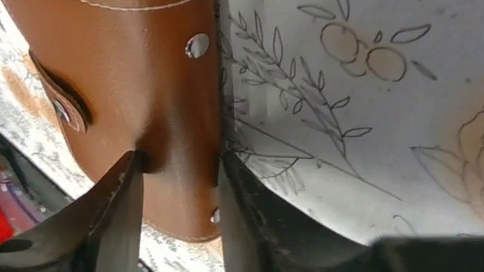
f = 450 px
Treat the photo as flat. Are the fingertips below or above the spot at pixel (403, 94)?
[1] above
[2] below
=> 2
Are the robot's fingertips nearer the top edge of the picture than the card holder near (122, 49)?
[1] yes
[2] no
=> 2
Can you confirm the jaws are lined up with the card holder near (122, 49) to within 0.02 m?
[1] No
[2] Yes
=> 1
